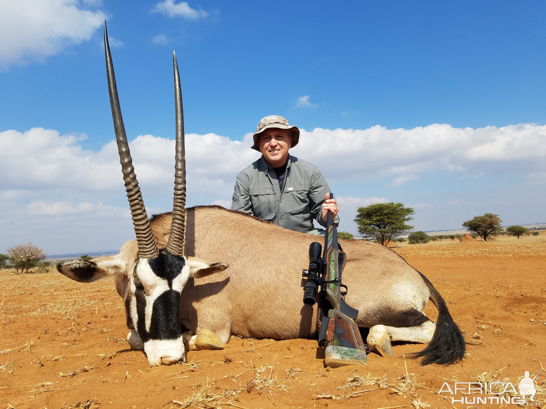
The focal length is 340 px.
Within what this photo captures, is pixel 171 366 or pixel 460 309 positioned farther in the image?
pixel 460 309

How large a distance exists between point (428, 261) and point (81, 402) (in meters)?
13.2

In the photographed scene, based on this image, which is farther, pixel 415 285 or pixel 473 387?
pixel 415 285

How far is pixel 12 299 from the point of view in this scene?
818 centimetres

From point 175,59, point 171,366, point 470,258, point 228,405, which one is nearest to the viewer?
point 228,405

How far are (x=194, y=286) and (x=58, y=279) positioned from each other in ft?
41.9

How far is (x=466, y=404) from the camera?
7.09ft

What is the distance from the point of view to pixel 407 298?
3.71m

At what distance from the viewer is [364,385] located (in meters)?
2.36

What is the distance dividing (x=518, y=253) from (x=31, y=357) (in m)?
16.5

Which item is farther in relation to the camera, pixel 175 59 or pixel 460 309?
pixel 460 309

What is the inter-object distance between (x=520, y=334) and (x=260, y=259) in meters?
3.14

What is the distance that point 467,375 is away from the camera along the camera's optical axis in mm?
2625

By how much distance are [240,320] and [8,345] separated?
3056 mm

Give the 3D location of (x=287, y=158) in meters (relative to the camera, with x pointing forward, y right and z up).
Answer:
(5.96, 0.25, 0.81)

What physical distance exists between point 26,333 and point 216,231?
10.7 feet

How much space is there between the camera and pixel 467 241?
29.6 metres

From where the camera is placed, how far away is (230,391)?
7.77 feet

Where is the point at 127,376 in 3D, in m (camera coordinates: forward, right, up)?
(2.84, -1.23, -1.45)

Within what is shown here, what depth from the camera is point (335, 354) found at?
2754 mm

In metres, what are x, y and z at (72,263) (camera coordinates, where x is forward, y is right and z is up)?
(3.58, -2.12, -0.62)

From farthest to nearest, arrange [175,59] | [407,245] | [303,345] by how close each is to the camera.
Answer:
[407,245], [175,59], [303,345]

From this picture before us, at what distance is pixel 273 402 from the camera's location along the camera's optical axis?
2209 mm
